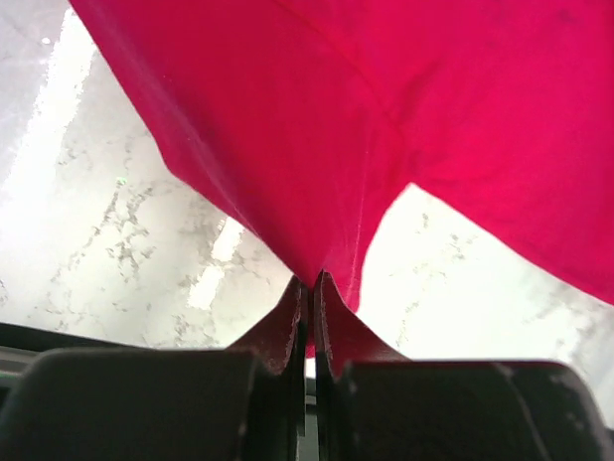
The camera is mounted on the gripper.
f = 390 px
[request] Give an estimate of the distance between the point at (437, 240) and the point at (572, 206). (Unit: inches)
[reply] 5.2in
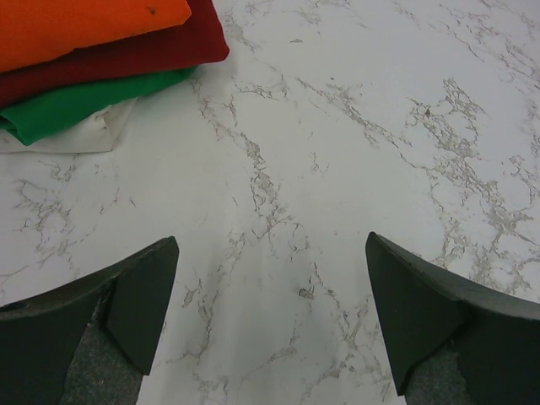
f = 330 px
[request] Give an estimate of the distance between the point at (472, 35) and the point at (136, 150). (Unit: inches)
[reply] 13.8in
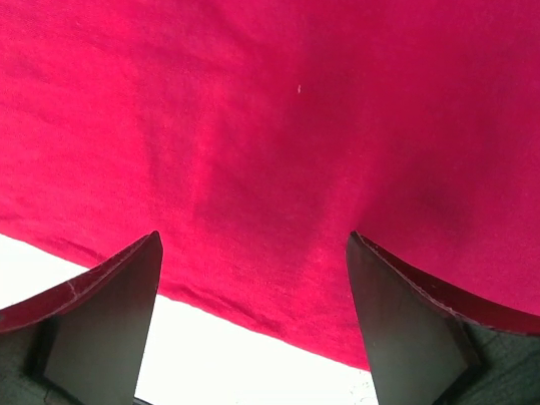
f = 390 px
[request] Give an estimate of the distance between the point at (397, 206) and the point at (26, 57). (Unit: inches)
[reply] 6.3in
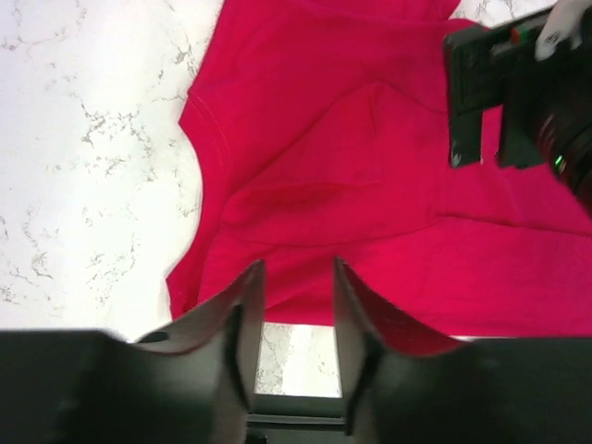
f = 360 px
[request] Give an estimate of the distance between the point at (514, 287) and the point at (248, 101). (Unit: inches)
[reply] 13.1in
